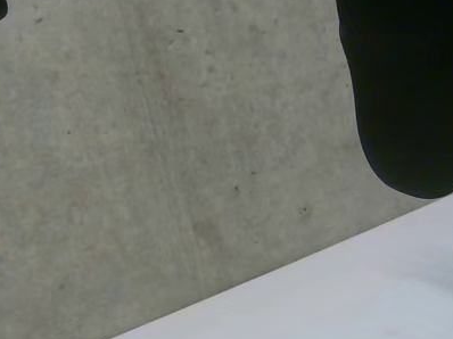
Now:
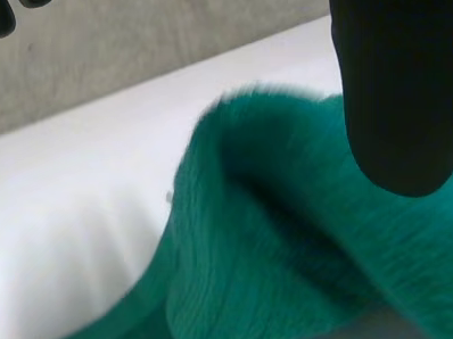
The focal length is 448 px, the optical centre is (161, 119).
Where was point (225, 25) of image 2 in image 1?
[240, 258]
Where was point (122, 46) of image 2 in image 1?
[144, 281]
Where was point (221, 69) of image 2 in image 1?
[236, 311]
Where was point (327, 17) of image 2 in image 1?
[333, 247]
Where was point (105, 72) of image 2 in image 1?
[128, 306]
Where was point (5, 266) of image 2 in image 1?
out of view
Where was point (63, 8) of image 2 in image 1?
[93, 250]
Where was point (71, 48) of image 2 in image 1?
[98, 285]
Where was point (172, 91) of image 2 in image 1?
[191, 336]
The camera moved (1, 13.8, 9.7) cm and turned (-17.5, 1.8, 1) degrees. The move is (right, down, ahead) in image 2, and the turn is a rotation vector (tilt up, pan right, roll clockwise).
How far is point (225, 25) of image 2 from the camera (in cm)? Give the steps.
Same point in image 1: (240, 258)
Lens distortion: small
With the camera's turn undone = (240, 258) rotated by (17.5, -1.8, -1) degrees = (223, 115)
Shift in y = 115 - 25 = 90 px
Pixels from centre = 115 - 119 = -4 px
Depth = (focal length * move down - pixels from centre * move ahead) / shift = (448 * 13.8 - (-4) * 9.7) / 90 = (6182.4 - (-38.8)) / 90 = 6221.2 / 90 = 69.1 cm
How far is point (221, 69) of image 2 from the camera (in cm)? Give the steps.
Same point in image 1: (236, 311)
Lens distortion: small
With the camera's turn undone = (236, 311) rotated by (17.5, -1.8, -1) degrees = (218, 162)
Shift in y = 162 - 69 = 93 px
Pixels from centre = 162 - 119 = 43 px
Depth = (focal length * move down - pixels from centre * move ahead) / shift = (448 * 13.8 - 43 * 9.7) / 93 = (6182.4 - 417.1) / 93 = 5765.3 / 93 = 62.0 cm
